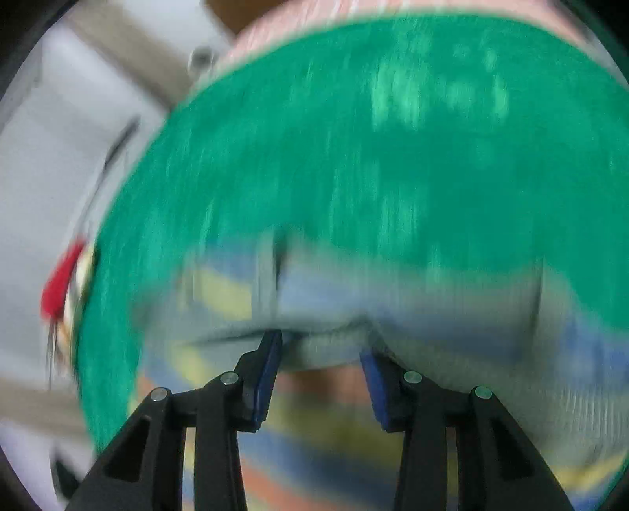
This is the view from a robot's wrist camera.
1. From where this photo was taken, how far away is the surface at (x=334, y=138), in centimetres?
18.6 cm
2. How far back from the lens is the surface at (x=115, y=287), in centimetres?
30.2 cm
3. What's the depth to the surface at (x=280, y=465), in centimetres?
10.9 cm
4. What's the camera depth reading for the surface at (x=399, y=186), in centimetres?
14.4 cm
